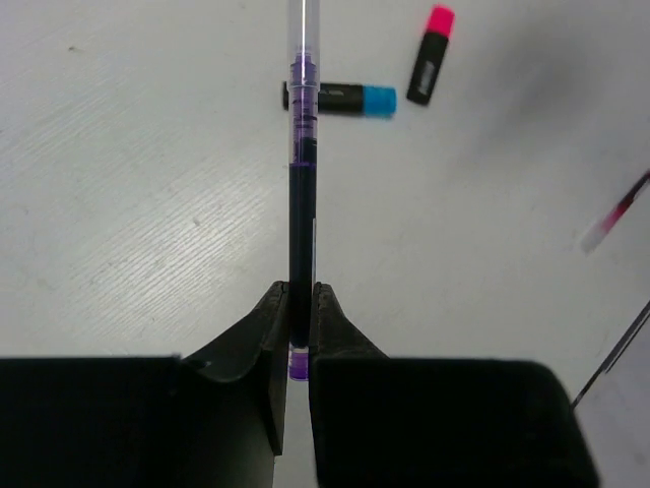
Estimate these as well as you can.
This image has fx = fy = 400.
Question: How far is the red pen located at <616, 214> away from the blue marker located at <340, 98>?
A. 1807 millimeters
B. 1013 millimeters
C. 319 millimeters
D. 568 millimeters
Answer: C

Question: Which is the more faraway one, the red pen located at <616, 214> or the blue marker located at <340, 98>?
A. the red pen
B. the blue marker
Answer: A

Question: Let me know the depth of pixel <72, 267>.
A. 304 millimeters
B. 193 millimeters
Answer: A

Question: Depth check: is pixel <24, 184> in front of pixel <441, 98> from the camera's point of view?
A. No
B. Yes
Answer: B

